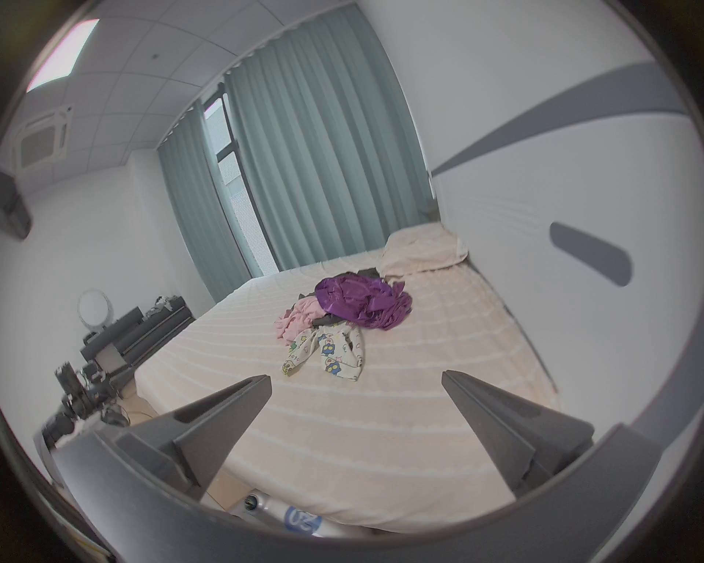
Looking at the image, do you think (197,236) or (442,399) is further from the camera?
(197,236)

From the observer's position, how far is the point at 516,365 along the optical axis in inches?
11.87

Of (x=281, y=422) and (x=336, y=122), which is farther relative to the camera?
(x=336, y=122)

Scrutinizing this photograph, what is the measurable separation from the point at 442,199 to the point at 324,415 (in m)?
1.186

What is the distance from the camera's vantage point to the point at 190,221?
2173mm

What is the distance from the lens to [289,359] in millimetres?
533

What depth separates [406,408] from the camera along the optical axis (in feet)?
1.066

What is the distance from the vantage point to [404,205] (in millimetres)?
1623

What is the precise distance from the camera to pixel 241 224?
6.862 ft

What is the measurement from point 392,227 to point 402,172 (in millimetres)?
505

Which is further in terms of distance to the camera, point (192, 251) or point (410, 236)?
point (192, 251)

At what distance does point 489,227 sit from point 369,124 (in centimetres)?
149.2

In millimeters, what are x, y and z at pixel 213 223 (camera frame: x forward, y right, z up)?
(2090, -1818, 772)

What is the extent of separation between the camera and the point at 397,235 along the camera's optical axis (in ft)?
4.113

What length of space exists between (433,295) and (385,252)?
449 mm

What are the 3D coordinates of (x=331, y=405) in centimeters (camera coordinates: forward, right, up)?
(38.2, -4.5, -27.8)

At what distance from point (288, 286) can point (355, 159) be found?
1.206 meters

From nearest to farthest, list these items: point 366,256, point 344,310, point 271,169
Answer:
point 344,310 < point 366,256 < point 271,169

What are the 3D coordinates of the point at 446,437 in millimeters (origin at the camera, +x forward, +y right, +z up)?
(245, 162, -265)

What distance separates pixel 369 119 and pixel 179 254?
309.6 centimetres

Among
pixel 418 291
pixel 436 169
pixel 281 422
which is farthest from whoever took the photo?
pixel 436 169

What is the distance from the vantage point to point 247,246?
2.164 m

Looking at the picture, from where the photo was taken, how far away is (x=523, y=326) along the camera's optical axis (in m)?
0.333
